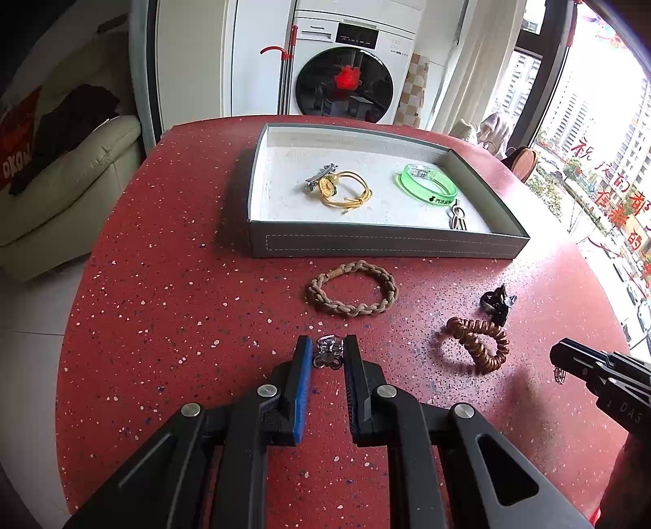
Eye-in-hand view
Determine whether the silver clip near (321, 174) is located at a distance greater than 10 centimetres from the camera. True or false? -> true
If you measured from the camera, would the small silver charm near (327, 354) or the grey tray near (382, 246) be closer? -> the small silver charm
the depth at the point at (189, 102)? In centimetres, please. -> ~66.2 centimetres
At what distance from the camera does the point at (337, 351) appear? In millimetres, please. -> ~124 millimetres
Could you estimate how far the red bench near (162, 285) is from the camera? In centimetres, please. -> ~16.2 centimetres
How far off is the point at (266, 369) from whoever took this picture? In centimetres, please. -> ~13.9 centimetres
